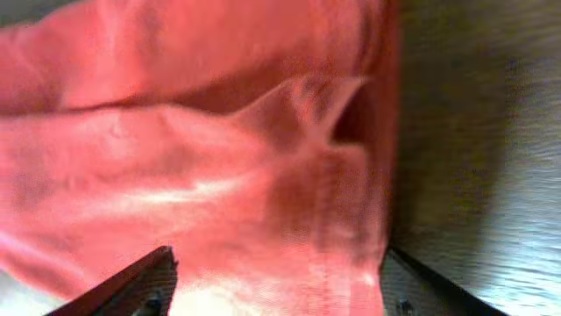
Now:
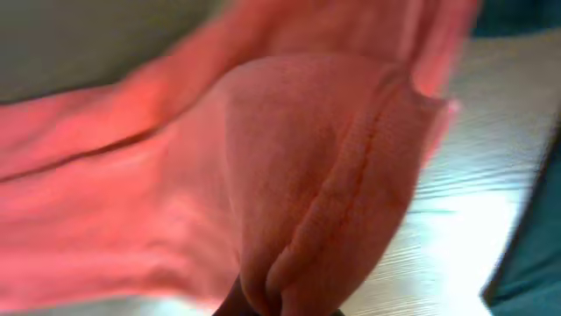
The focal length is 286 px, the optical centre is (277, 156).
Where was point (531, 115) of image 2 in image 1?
out of view
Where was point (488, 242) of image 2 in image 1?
out of view
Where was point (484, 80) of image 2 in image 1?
out of view
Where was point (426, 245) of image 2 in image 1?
out of view
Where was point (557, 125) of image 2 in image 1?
out of view
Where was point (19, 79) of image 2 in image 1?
[12, 18]
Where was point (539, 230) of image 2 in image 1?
out of view
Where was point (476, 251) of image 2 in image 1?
out of view
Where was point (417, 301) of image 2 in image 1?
out of view
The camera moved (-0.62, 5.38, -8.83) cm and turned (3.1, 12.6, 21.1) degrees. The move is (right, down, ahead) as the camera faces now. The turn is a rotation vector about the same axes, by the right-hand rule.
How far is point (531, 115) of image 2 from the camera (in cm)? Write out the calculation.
Match in image 1: out of view, so can't triangulate
Depth ≈ 17.3 cm
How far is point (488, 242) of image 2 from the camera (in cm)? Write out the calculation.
Match in image 1: out of view, so can't triangulate
Depth ≈ 20.1 cm
